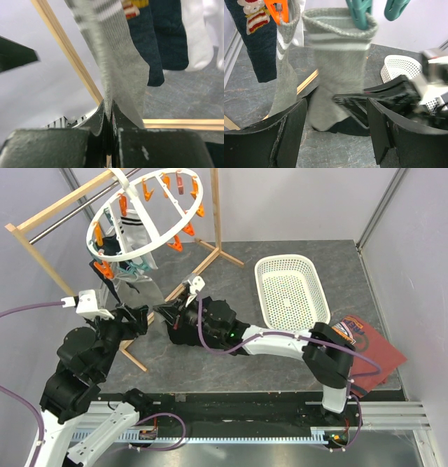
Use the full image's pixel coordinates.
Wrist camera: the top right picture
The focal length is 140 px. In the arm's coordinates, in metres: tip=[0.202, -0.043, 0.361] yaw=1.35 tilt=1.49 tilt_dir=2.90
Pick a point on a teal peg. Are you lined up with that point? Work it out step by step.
Teal peg: at (358, 12)
Spot straight below the gripper: (306, 152)
Gap right in the picture ≈ 0.012 m
Gap up in the picture ≈ 0.093 m
Picture right, in the arm's axes = (cos(yaw), sin(yaw)) = (cos(1.35), sin(1.35)) = (0.219, 0.976)
Picture up, in the arm's axes = (-sin(yaw), cos(yaw)) = (-0.976, 0.219)
Move = gap right · picture right + gap up · picture up = 0.012 · (0.219, 0.976) + 0.093 · (-0.976, 0.219) = (-0.088, 0.032) m
Target = tip + move = (0.202, -0.043) + (-0.088, 0.032) = (0.114, -0.011) m
Length of the move = √((-0.088)² + 0.032²) = 0.094 m
Lined up (within 0.02 m)? 0.094 ≥ 0.02, so no
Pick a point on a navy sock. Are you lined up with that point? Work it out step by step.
Navy sock: at (259, 48)
Spot straight below the gripper: (306, 152)
Gap right in the picture ≈ -0.120 m
Gap up in the picture ≈ 0.110 m
Picture right, in the arm's axes = (cos(yaw), sin(yaw)) = (cos(1.35), sin(1.35)) = (0.219, 0.976)
Picture up, in the arm's axes = (-sin(yaw), cos(yaw)) = (-0.976, 0.219)
Move = gap right · picture right + gap up · picture up = -0.120 · (0.219, 0.976) + 0.110 · (-0.976, 0.219) = (-0.134, -0.093) m
Target = tip + move = (0.202, -0.043) + (-0.134, -0.093) = (0.068, -0.136) m
Length of the move = √((-0.134)² + (-0.093)²) = 0.163 m
Lined up (within 0.02 m)? 0.163 ≥ 0.02, so no
